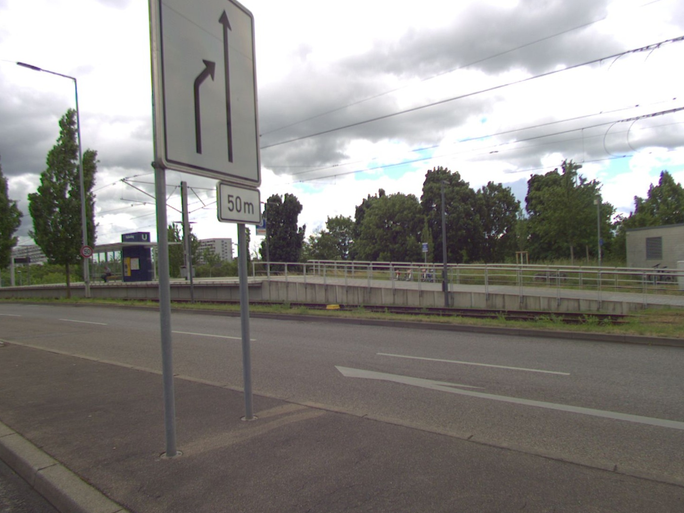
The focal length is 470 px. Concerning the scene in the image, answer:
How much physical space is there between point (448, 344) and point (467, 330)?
1.86m

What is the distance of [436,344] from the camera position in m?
9.00

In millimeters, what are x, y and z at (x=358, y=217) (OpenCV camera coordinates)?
(1766, -4111, 51259)

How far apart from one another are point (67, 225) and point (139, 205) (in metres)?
4.44

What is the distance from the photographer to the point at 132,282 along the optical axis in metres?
34.4

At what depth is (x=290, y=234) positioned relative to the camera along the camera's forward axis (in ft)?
189

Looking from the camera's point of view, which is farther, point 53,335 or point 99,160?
point 99,160

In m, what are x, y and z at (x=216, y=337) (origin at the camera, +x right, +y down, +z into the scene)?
(-2.84, 1.78, 10.53)

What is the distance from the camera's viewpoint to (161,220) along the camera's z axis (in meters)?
3.33

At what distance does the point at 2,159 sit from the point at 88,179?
12189 mm

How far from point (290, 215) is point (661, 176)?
37945 mm

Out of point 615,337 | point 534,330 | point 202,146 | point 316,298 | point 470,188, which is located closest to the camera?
point 202,146

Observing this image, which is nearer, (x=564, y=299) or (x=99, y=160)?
(x=564, y=299)

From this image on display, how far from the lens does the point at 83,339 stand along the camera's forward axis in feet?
35.0

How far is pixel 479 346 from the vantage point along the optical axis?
870 centimetres

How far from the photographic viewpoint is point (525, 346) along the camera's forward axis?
28.3 feet

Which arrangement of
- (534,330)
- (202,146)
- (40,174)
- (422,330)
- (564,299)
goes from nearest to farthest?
(202,146)
(534,330)
(422,330)
(564,299)
(40,174)

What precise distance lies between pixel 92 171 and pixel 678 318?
1107 inches

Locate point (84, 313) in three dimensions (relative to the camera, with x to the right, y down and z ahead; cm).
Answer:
(-985, 214, 1767)

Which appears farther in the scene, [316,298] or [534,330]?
[316,298]

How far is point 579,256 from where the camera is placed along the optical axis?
38502mm

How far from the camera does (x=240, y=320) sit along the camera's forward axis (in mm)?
14059

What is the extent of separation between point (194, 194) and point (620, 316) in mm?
26062
